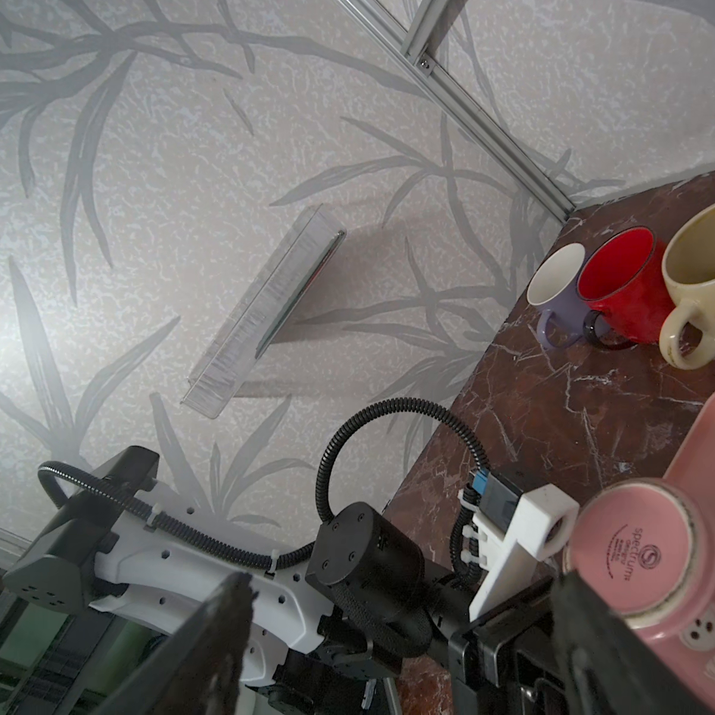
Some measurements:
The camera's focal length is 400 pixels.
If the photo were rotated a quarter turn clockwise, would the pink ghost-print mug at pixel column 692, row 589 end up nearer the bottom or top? Bottom.
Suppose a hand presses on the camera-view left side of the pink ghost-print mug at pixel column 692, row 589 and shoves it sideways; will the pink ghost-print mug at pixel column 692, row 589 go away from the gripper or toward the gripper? Away from the gripper.
